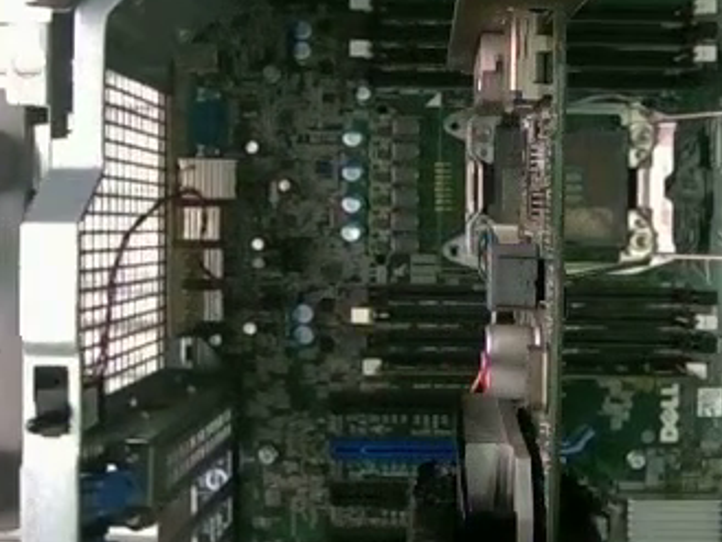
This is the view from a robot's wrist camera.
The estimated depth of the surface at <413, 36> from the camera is 37.7 centimetres.
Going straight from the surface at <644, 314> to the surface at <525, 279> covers 25.0 centimetres.
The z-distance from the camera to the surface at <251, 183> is 39.2 centimetres.
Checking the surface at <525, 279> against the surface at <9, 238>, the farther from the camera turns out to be the surface at <9, 238>.
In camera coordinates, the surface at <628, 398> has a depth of 37.6 centimetres.
